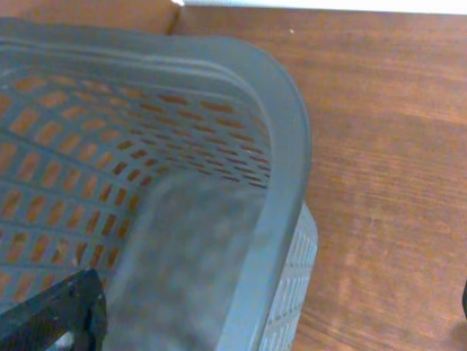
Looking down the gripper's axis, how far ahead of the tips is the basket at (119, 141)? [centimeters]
28 cm.

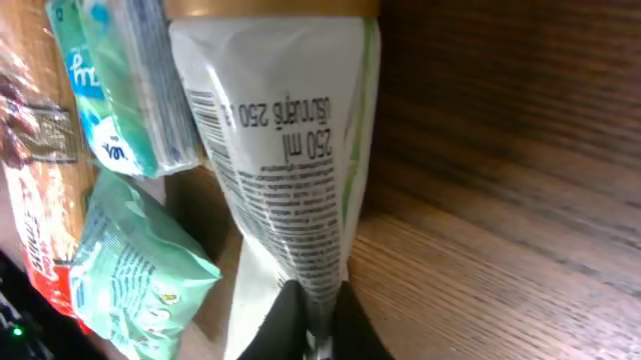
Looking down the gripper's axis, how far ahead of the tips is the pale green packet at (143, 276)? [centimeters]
4 cm.

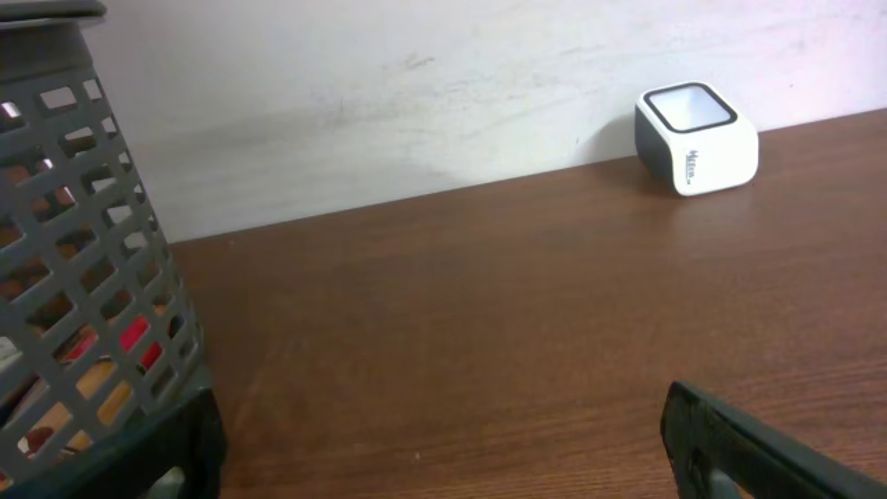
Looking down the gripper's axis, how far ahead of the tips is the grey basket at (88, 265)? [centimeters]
16 cm.

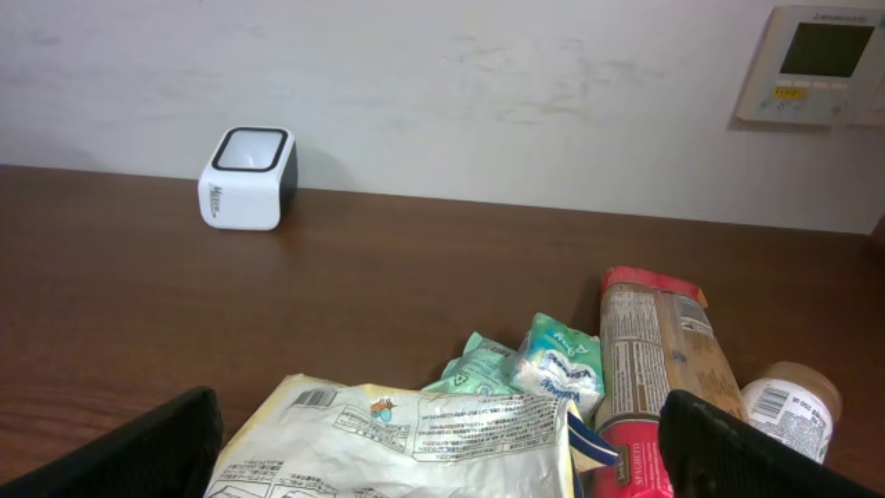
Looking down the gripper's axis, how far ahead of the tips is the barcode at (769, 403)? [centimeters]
14 cm.

